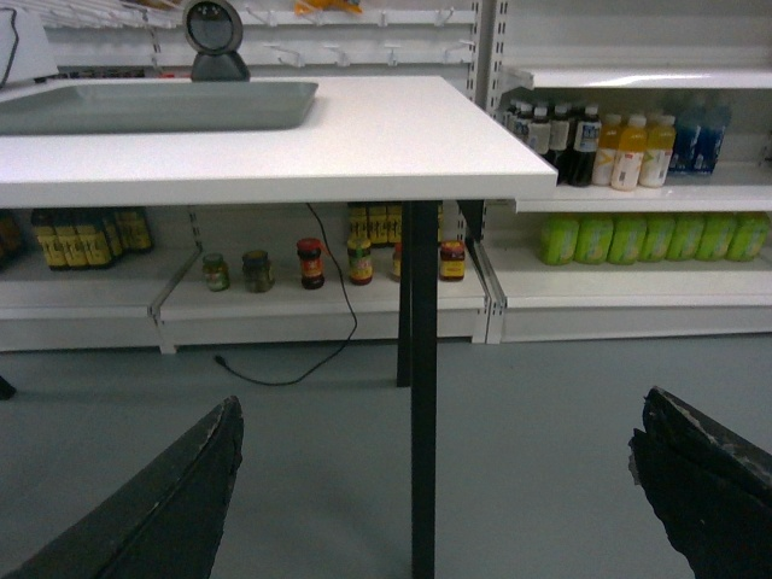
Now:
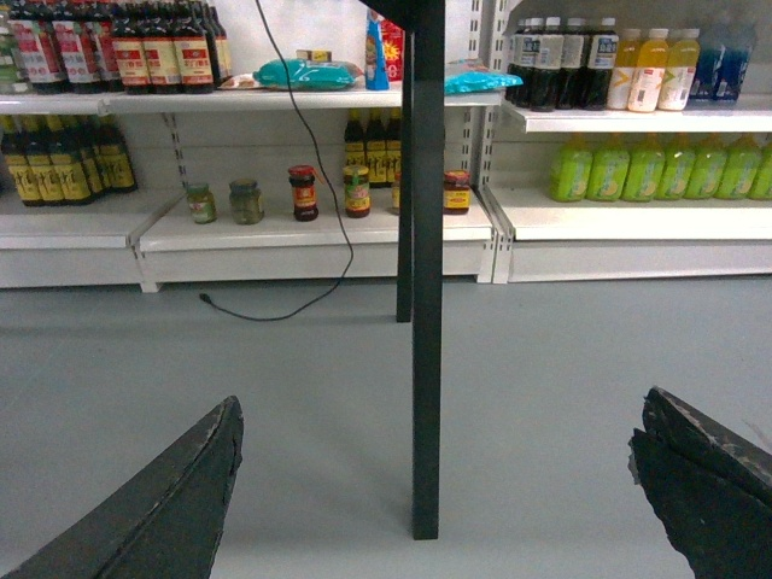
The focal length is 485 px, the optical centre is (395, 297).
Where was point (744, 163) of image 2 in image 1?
[720, 229]
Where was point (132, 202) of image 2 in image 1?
[149, 263]
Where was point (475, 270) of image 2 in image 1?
[470, 332]
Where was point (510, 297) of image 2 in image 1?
[504, 356]
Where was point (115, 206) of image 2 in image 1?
[134, 270]
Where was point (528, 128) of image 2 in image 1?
[519, 208]
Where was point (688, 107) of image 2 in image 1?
[667, 182]
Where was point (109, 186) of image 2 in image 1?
[127, 247]
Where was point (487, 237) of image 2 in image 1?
[481, 305]
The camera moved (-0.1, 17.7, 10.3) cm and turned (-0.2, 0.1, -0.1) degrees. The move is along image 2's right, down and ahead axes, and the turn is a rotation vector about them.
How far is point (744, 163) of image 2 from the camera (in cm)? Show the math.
In image 1: (720, 229)
Lens distortion: small
With the camera's turn undone = (720, 229) rotated by (0.2, -0.1, 0.1) degrees = (719, 228)
Disparity in y = 228 - 163 = 65 px
Pixels from centre = 228 - 297 = -69 px
Depth = (focal length · move down - pixels from centre · move ahead) / disparity = (485 · 17.7 - (-69) · 10.3) / 65 = (8584.5 - (-710.7)) / 65 = 9295.2 / 65 = 143.0 cm
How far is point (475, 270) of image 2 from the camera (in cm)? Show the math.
In image 1: (470, 332)
Lens distortion: small
With the camera's turn undone = (470, 332) rotated by (0.2, -0.1, 0.1) degrees = (469, 330)
Disparity in y = 330 - 270 = 60 px
Pixels from centre = 330 - 297 = 33 px
Depth = (focal length · move down - pixels from centre · move ahead) / disparity = (485 · 17.7 - 33 · 10.3) / 60 = (8584.5 - 339.9) / 60 = 8244.6 / 60 = 137.4 cm
